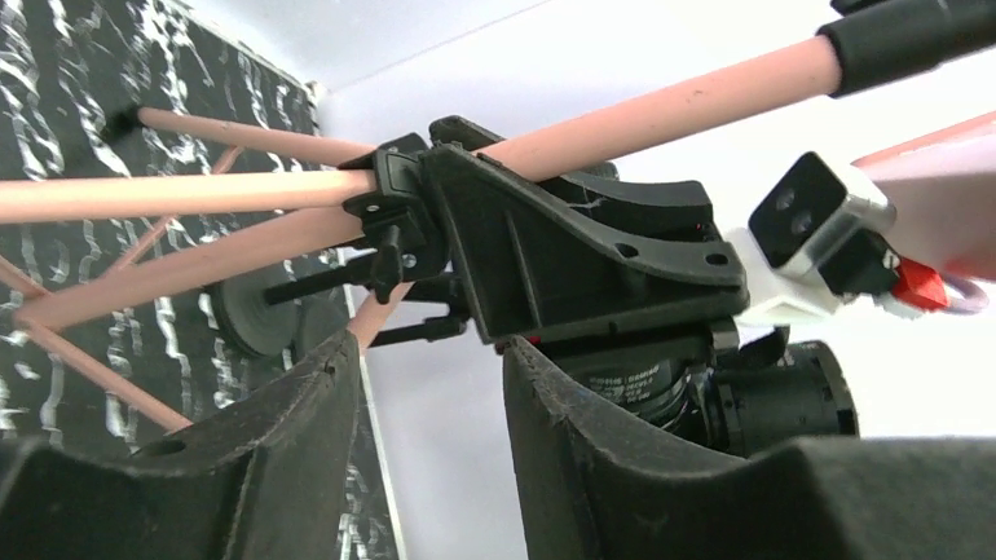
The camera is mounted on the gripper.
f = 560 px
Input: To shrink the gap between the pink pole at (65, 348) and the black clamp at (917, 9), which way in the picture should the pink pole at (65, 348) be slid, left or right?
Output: right
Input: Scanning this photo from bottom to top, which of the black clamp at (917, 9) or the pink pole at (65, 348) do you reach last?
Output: the black clamp
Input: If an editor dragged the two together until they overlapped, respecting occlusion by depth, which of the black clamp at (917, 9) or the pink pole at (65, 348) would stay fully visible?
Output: the black clamp
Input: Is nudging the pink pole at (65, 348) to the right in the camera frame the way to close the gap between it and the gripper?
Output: yes
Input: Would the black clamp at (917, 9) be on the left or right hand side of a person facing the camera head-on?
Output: left
